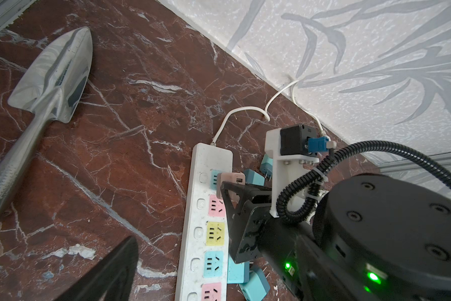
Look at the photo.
> According to the camera on the gripper, do we move up or down to point at the white power strip at [203, 268]?
down
> What is the vertical displacement of the shiny metal trowel at [48, 91] from the gripper axis in the gripper's frame?
up by 4.9 cm
> Does the white power strip at [203, 268] lie left or right of the jaws?
left
